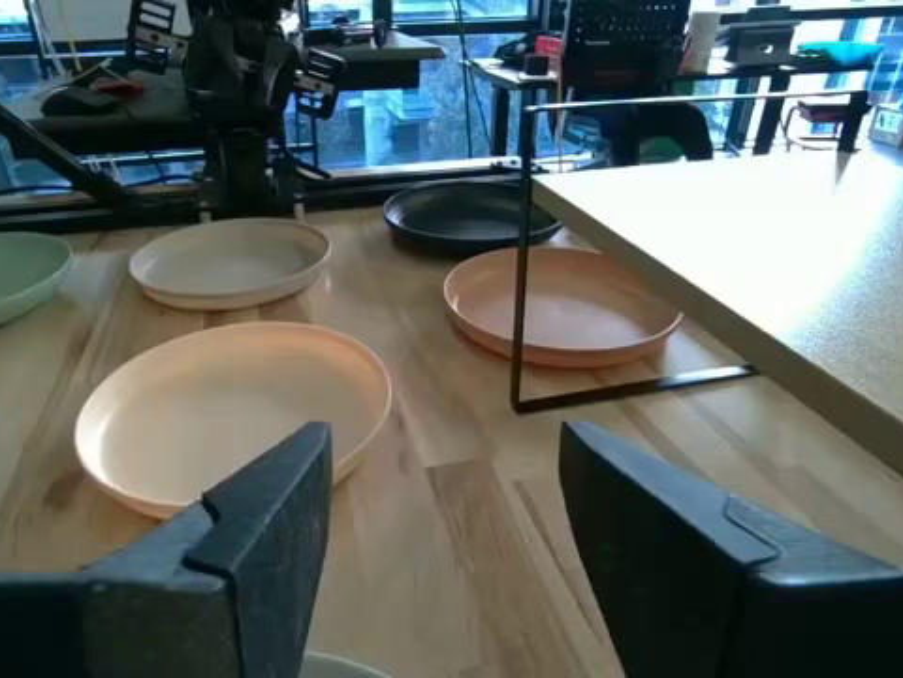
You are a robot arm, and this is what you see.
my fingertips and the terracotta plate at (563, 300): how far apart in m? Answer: The fingertips are 0.435 m from the terracotta plate at (563, 300).
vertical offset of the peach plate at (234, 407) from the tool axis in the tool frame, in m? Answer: The up/down offset of the peach plate at (234, 407) from the tool axis, in the end effector's frame, is 0.126 m down.
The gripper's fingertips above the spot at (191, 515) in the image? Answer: Yes.
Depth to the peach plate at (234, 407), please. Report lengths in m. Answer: Looks like 0.397 m.
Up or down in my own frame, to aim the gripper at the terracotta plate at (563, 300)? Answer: To aim directly at the terracotta plate at (563, 300), the end effector must shift, in its own frame, down.
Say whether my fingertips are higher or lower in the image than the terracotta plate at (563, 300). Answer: The fingertips are lower in the image.
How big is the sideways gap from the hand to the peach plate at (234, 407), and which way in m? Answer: I'd say 0.117 m left.
